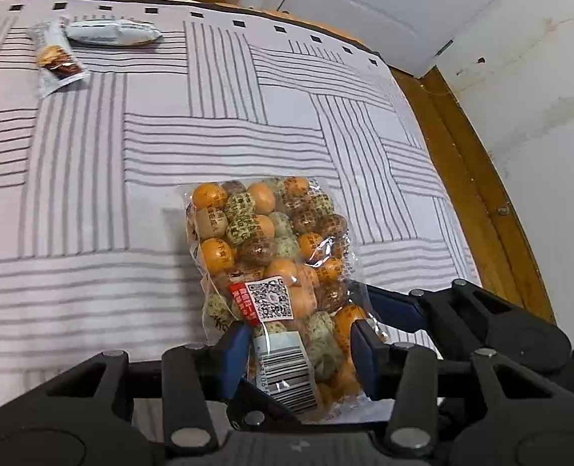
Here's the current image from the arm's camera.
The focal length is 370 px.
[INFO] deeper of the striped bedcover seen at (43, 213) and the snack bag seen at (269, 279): The striped bedcover
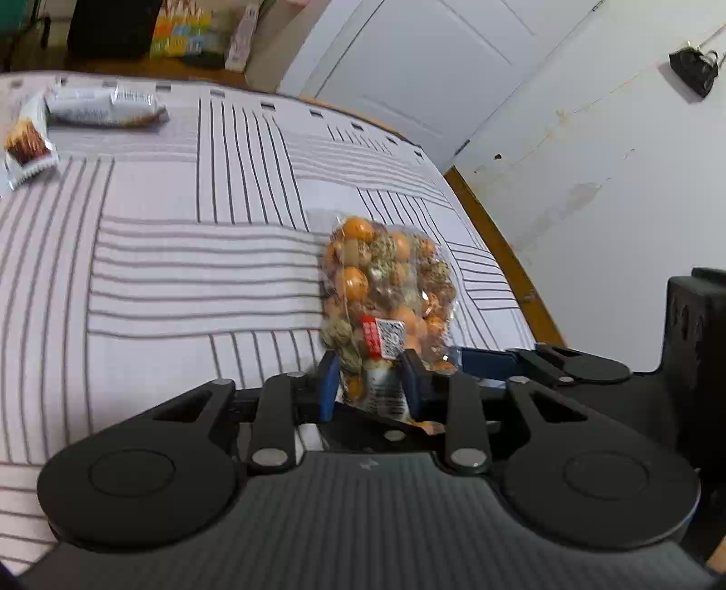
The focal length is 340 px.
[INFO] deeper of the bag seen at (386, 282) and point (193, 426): The bag seen at (386, 282)
